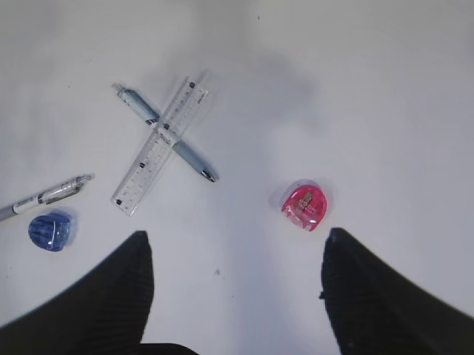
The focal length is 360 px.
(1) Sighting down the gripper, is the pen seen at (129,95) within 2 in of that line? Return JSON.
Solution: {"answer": false}
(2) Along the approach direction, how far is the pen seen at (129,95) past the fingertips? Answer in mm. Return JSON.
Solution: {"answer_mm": 282}
